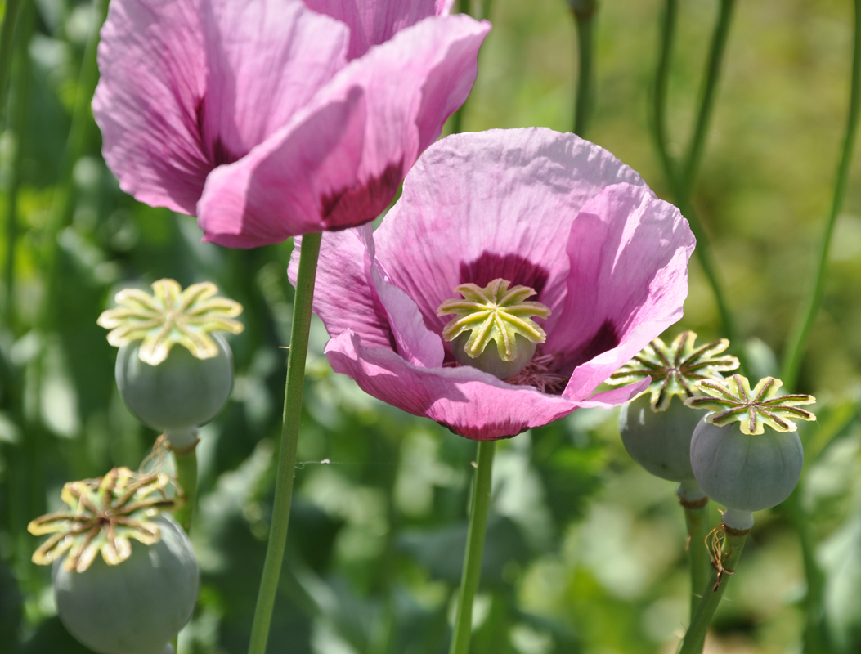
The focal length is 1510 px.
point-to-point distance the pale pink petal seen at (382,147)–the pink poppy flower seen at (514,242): 3 inches
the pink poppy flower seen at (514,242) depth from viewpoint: 16 inches
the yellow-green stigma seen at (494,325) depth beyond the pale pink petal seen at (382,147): 2 inches
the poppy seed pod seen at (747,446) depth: 13 inches
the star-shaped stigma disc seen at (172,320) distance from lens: 14 inches
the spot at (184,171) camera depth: 14 inches
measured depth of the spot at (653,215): 14 inches
